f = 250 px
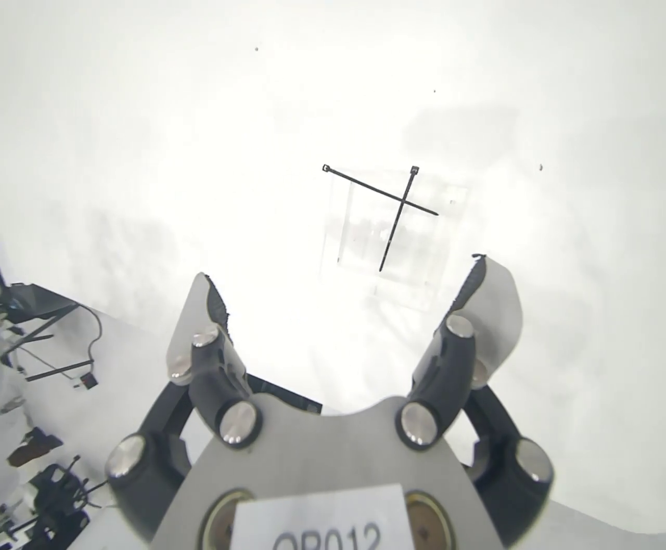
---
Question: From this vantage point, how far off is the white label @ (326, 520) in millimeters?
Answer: approx. 43 mm

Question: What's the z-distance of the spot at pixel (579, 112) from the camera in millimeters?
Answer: approx. 150 mm

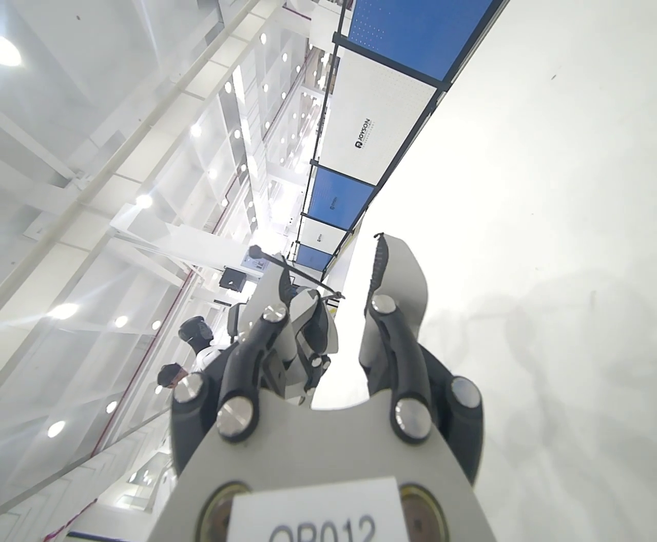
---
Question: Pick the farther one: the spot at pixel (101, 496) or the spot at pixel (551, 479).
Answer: the spot at pixel (101, 496)

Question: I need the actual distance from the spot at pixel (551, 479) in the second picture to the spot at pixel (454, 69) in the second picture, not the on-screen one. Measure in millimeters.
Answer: approx. 2577 mm

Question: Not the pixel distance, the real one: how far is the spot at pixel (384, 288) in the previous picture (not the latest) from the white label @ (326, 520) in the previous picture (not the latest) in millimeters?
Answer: approx. 188 mm

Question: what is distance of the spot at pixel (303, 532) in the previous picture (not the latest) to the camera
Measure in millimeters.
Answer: approx. 42 mm

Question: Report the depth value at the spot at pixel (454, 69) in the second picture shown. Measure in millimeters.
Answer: approx. 1869 mm

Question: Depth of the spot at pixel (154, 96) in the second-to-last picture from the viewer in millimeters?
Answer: approx. 245 mm

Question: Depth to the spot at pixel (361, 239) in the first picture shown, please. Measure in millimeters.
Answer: approx. 218 mm

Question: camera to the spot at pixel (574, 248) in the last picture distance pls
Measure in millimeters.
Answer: approx. 124 mm

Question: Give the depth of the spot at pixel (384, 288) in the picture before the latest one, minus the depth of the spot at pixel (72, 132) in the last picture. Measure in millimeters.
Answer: -2893 mm

